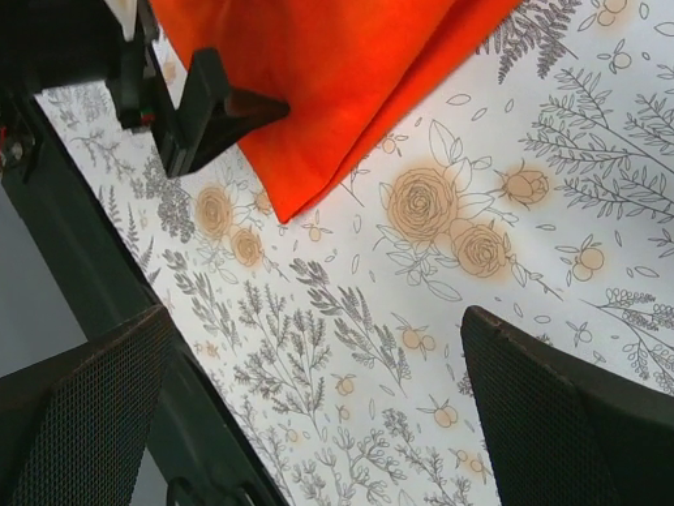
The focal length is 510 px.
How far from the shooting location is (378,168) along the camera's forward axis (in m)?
0.295

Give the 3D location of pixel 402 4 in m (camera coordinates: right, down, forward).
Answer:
(0.031, -0.120, 0.248)

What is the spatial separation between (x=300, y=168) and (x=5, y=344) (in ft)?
1.905

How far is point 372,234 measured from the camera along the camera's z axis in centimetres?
30.3

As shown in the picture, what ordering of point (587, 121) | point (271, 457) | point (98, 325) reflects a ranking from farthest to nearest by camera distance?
point (98, 325) > point (271, 457) > point (587, 121)

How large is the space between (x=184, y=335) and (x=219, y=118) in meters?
0.245

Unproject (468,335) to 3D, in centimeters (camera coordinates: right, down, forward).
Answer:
(3.7, 2.3, 14.7)

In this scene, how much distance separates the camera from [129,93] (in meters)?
0.241

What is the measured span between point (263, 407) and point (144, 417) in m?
0.267

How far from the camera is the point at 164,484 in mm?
476

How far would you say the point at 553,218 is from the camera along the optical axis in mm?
243

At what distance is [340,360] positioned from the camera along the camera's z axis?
33.0 cm

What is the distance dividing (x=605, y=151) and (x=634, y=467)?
0.191 metres

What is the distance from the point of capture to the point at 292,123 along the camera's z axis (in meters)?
0.307

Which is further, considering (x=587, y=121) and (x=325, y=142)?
(x=325, y=142)

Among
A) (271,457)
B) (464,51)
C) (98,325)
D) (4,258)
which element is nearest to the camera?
(464,51)

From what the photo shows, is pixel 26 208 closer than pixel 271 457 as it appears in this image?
No

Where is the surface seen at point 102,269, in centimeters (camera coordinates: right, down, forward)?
(-22.8, 1.6, 48.9)

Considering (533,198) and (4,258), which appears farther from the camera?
(4,258)

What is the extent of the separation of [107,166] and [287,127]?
9.22 inches

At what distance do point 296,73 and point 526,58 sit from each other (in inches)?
4.92

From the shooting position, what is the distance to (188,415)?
1.437 ft

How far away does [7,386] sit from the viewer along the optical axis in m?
0.085
